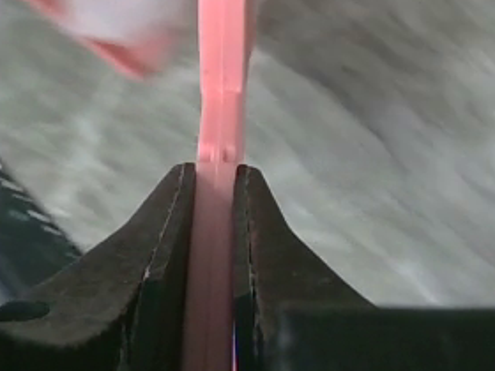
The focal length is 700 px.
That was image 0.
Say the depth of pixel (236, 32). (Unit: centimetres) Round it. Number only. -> 14
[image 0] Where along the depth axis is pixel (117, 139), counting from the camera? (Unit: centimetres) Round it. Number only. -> 33
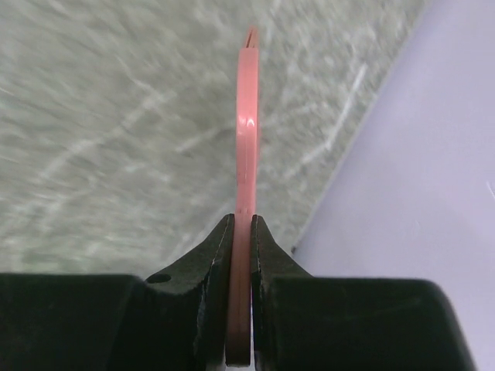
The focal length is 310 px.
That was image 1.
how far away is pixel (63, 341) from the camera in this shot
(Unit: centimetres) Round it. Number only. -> 3
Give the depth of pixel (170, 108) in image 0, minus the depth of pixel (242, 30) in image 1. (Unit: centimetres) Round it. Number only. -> 6
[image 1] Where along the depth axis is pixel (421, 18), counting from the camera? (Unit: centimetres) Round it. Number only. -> 35
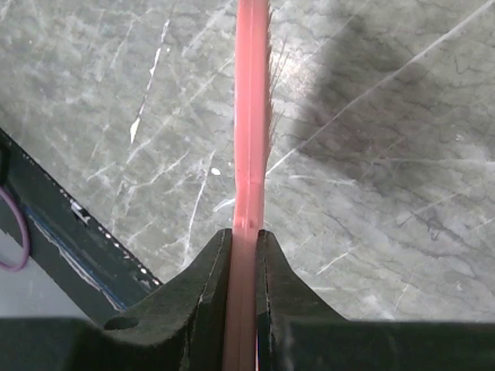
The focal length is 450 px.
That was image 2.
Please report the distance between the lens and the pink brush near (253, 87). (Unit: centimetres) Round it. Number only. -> 14
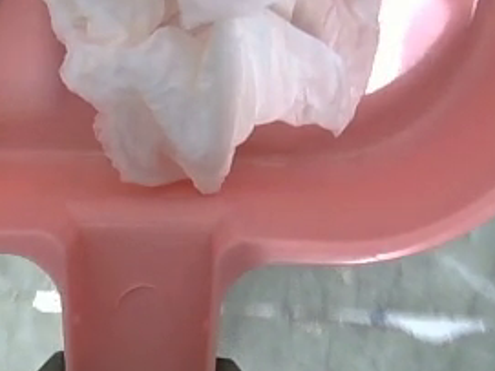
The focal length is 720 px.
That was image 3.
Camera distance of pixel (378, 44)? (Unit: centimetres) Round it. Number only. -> 14
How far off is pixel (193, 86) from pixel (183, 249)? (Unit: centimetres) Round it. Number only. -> 3
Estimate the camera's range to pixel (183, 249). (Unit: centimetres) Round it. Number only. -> 12
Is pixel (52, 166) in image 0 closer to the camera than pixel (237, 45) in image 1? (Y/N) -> N
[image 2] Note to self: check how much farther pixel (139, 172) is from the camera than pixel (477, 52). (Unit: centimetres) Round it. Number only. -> 17
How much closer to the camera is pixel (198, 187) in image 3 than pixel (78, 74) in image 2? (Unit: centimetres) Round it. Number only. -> 26
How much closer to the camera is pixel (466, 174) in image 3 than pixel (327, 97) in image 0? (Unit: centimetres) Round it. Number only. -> 15
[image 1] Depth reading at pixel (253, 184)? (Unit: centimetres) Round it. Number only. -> 15
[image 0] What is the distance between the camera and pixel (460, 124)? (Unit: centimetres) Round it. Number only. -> 27
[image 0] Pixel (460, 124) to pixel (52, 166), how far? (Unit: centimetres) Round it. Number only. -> 20
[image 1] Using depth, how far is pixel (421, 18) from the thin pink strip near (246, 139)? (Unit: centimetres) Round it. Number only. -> 34
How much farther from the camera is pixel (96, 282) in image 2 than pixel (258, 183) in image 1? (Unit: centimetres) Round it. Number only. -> 14
